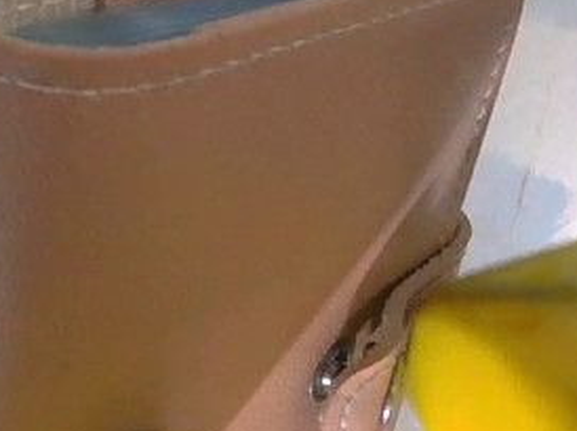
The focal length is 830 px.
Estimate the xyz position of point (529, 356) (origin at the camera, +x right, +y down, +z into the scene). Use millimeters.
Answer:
(25, 15, 96)

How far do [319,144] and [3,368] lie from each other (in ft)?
0.12

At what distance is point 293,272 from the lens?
3.60 inches

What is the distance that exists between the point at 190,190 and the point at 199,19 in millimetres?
18

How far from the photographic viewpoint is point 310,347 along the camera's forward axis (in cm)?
10.3

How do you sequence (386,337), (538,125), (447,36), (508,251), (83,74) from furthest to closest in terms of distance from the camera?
1. (508,251)
2. (538,125)
3. (386,337)
4. (447,36)
5. (83,74)

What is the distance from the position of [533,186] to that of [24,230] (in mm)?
163

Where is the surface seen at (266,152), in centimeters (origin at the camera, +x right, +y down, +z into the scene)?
(-0.2, -0.6, 7.7)

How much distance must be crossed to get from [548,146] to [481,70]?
100 mm

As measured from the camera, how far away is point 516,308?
0.10 meters

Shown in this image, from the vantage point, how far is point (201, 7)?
0.08 m

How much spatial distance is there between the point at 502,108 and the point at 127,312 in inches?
4.48

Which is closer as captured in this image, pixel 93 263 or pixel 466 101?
pixel 93 263

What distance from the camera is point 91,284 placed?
67 mm

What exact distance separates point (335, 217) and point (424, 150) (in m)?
0.02

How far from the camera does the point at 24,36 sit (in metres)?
0.07

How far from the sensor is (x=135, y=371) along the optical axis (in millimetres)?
78

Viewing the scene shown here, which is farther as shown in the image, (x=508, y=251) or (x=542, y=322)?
(x=508, y=251)

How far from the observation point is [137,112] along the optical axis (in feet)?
0.20

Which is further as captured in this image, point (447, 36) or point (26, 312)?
point (447, 36)

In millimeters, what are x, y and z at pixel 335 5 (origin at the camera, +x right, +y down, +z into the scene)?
(4, -19, 76)

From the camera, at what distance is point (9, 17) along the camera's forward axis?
65 mm

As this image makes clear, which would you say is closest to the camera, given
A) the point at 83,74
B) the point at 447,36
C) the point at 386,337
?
the point at 83,74
